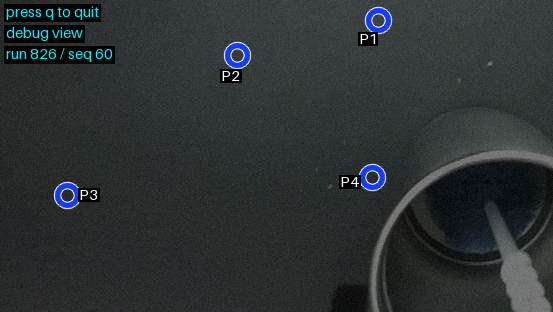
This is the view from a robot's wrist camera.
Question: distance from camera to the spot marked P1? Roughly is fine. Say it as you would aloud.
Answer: Eighteen inches

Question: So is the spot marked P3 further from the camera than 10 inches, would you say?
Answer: Yes

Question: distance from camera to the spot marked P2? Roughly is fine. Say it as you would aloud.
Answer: Nineteen inches

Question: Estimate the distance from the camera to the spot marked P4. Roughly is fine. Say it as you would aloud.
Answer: Eighteen inches

